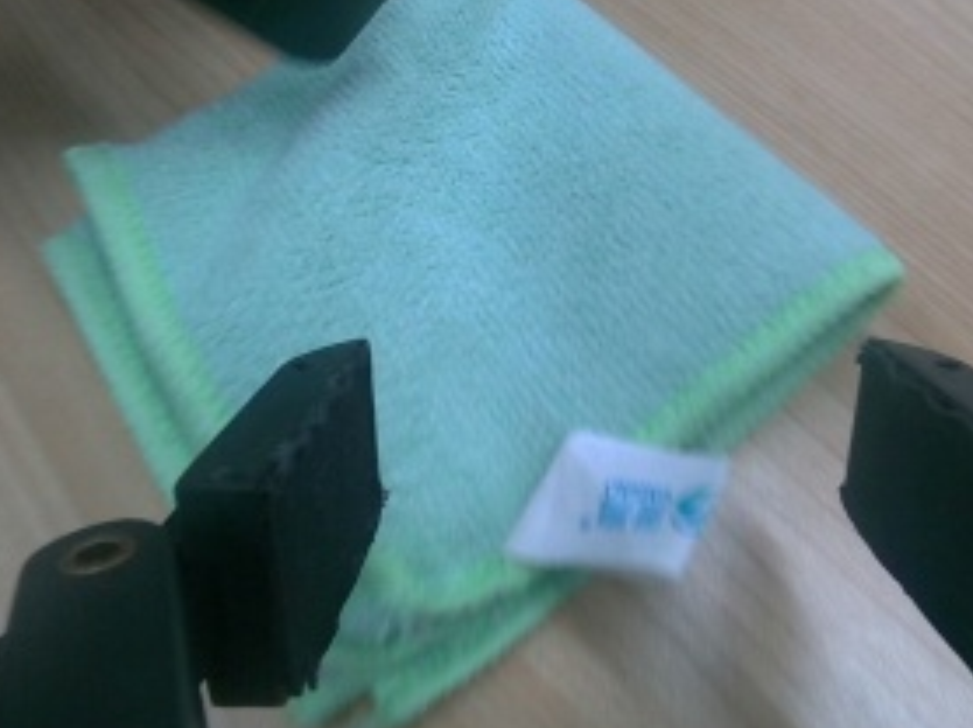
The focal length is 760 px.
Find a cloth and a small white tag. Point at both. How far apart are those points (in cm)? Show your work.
Cloth: pixel (470, 197), depth ≈ 14.9 cm
Small white tag: pixel (617, 512), depth ≈ 12.0 cm
Difference in the image plane ≈ 6.1 cm
Depth difference = 14.9 − 12.0 = 2.9 cm
Straight-line distance = √(difference in the image plane² + depth difference²) = √(6.1² + 2.9²) = 6.8 cm
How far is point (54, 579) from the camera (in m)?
0.06
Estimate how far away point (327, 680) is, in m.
0.12
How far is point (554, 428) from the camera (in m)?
0.13
